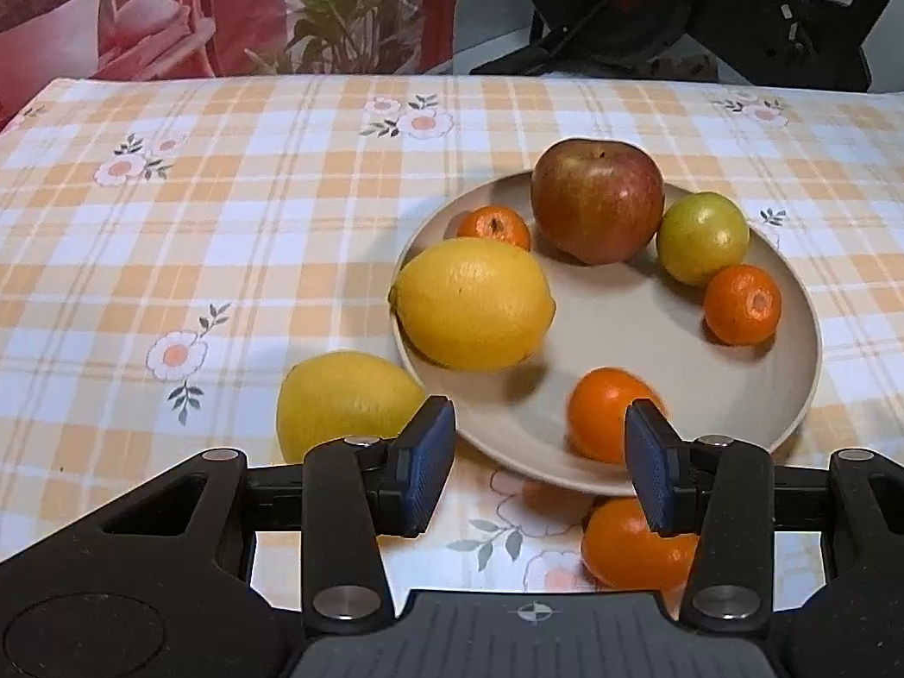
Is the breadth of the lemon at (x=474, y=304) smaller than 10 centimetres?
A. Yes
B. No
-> A.
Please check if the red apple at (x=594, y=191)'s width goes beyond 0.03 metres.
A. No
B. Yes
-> B.
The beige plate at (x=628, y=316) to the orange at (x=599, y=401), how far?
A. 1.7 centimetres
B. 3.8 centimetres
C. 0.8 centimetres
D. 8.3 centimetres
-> D.
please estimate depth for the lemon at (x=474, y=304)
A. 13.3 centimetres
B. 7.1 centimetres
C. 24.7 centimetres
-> C.
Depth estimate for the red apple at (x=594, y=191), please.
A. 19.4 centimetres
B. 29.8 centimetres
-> B.
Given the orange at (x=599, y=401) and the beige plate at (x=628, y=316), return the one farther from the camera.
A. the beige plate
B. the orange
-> A.
